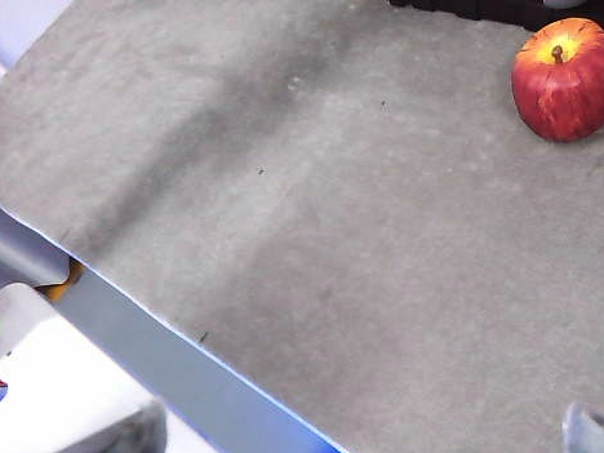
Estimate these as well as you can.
What translation, sideways and vertical only, points the jaws at the apple? Use cm.
Translate 12.2 cm to the right and 7.4 cm up.
How far in the gripper's pointing direction does the apple lie beyond the fingertips? Use cm.
27.6 cm in the pointing direction.
